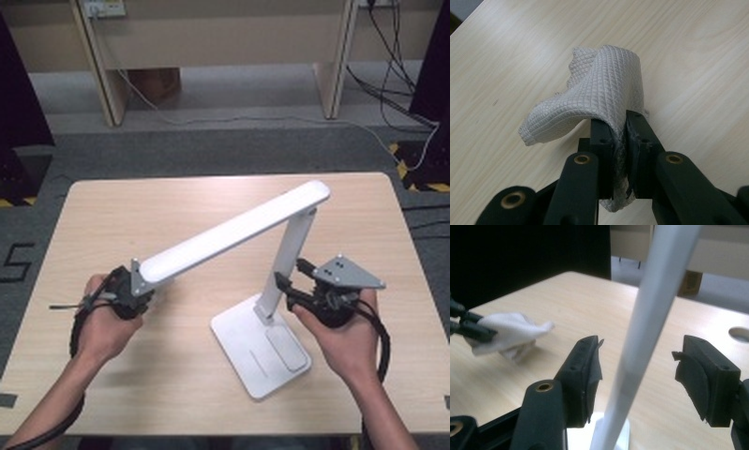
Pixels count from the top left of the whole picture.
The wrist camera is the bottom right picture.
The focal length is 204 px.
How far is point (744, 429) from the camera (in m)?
0.064
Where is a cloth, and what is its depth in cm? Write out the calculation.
Location: (512, 333)
Opposite edges: (505, 356), (511, 312)
Size in pixels = √((511 - 505)² + (356 - 312)²) = 44 px
True size ≈ 6.7 cm
Depth = focal length · true size / size in pixels = 204 · 6.7 / 44 = 31.1 cm
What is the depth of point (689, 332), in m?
0.386
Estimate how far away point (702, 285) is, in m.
2.167
